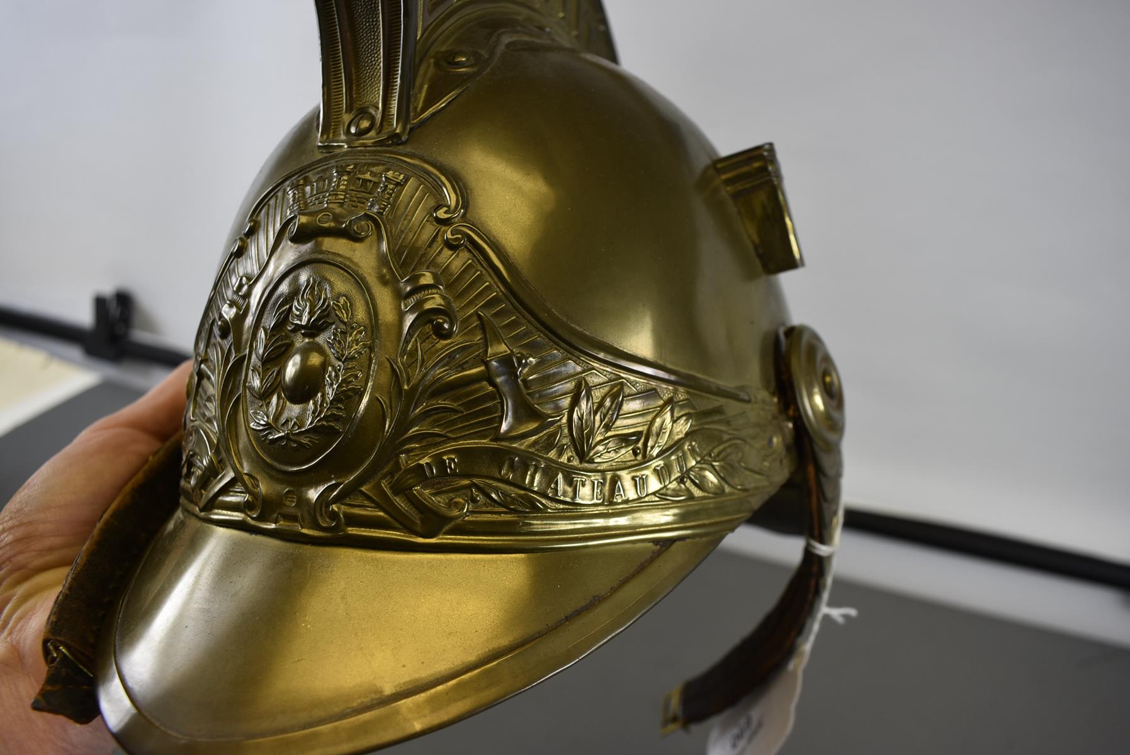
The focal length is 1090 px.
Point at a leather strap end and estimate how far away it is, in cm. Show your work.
Location: (102, 585)
Edges: (45, 711), (179, 433)
Apparent span = √((179 - 45)² + (711 - 433)²) = 309 px
Physical span ≈ 11.2 cm
Distance from the camera = focal length × physical span / apparent span = 1090 × 11.2 / 309 = 39.5 cm
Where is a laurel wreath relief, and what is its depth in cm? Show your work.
Location: (281, 344)
Edges: (284, 443), (327, 284)
Apparent span = √((327 - 284)² + (443 - 284)²) = 165 px
Physical span ≈ 5.4 cm
Distance from the camera = focal length × physical span / apparent span = 1090 × 5.4 / 165 = 35.7 cm
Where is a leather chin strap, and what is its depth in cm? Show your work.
Location: (817, 540)
Edges: (733, 705), (817, 336)
Apparent span = √((817 - 733)² + (705 - 336)²) = 378 px
Physical span ≈ 15.9 cm
Distance from the camera = focal length × physical span / apparent span = 1090 × 15.9 / 378 = 45.8 cm
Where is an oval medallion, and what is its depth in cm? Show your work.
Location: (308, 363)
Edges: (282, 467), (332, 264)
Apparent span = √((332 - 282)² + (467 - 264)²) = 209 px
Physical span ≈ 6.7 cm
Distance from the camera = focal length × physical span / apparent span = 1090 × 6.7 / 209 = 34.9 cm
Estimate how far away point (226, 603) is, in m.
0.352
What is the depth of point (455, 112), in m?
0.378
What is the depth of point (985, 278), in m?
0.594
